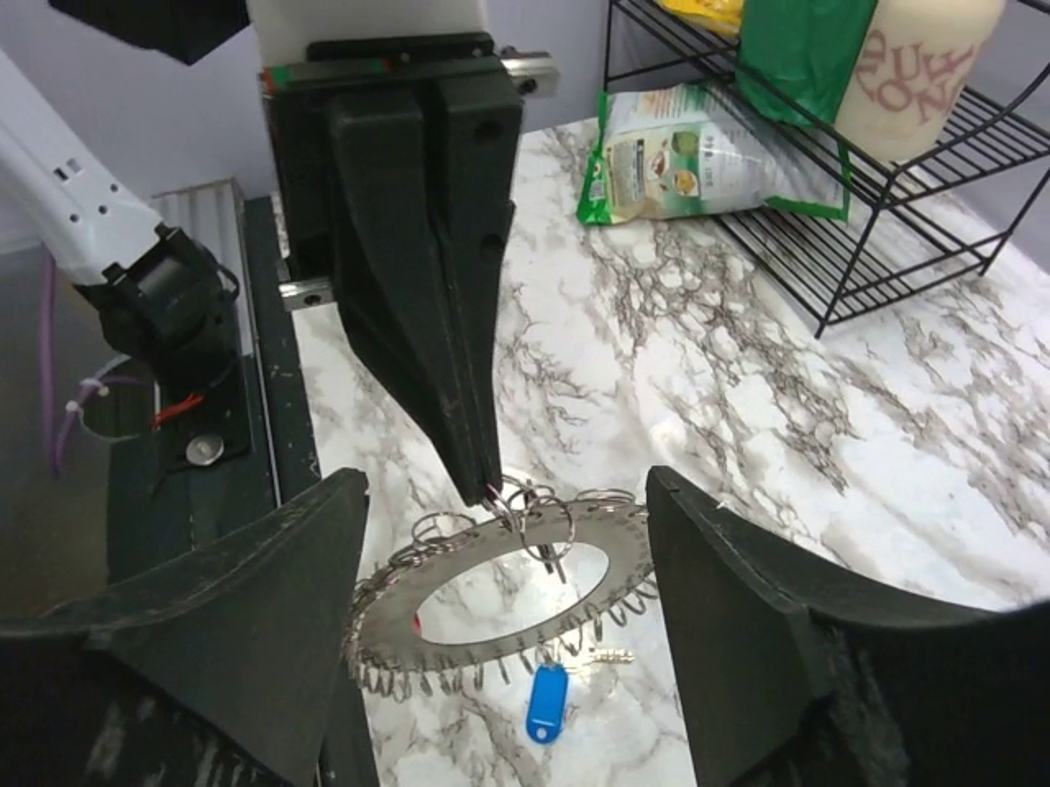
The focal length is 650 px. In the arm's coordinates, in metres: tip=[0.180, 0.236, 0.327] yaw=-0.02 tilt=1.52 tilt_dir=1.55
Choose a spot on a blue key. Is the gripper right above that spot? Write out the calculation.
Blue key: at (545, 720)
Going straight down, the gripper lands at: (525, 735)
Offset right in the picture ~ 0.013 m
Offset up in the picture ~ 0.007 m
Picture right, in the arm's axes = (cos(yaw), sin(yaw)) = (cos(-0.02), sin(-0.02)) = (1.000, -0.020)
Picture up, in the arm's axes = (-sin(yaw), cos(yaw)) = (0.020, 1.000)
Move = offset right * picture right + offset up * picture up = 0.013 * (1.000, -0.020) + 0.007 * (0.020, 1.000) = (0.013, 0.007) m
Goal = tip + move = (0.180, 0.236) + (0.013, 0.007) = (0.193, 0.243) m
Distance to move = sqrt(0.013**2 + 0.007**2) = 0.015 m
Lined up (within 0.02 m)? 0.015 < 0.02, so yes
